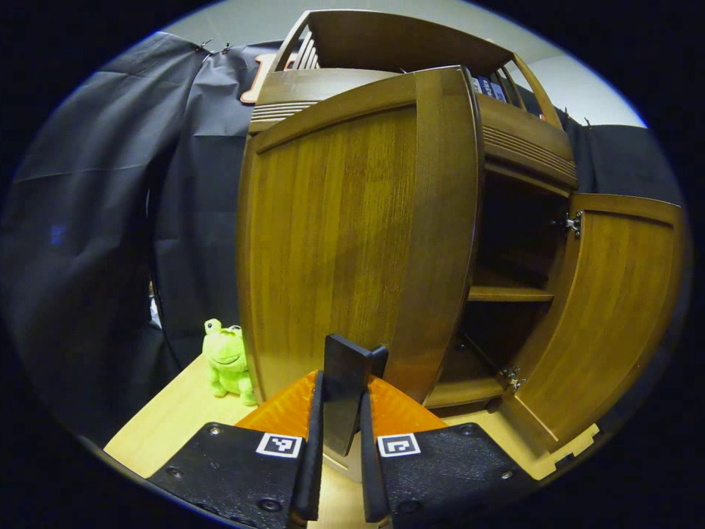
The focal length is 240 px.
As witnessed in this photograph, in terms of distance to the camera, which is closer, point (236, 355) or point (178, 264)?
point (236, 355)

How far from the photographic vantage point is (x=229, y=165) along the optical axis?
1.844 ft

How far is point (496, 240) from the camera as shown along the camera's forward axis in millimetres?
539

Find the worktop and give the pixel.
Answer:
(167,426)

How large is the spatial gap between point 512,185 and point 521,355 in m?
0.39

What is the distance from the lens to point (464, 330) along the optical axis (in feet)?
2.23

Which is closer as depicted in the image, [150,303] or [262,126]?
[262,126]

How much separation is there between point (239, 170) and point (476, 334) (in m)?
0.89

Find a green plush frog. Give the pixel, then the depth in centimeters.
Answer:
(227, 360), 39.7 centimeters

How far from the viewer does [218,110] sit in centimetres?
51.0

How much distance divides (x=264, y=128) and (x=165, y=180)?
45.2 centimetres

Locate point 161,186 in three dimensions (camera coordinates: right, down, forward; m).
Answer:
(-0.511, -0.241, 0.447)

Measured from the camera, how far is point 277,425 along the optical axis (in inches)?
2.86

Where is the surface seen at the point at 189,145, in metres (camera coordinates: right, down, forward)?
(-0.474, -0.403, 0.483)

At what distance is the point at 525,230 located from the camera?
16.49 inches

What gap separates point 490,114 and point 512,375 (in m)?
0.56

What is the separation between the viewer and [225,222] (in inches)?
23.46

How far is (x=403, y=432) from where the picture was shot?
0.230 feet

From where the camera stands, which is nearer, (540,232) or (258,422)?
(258,422)
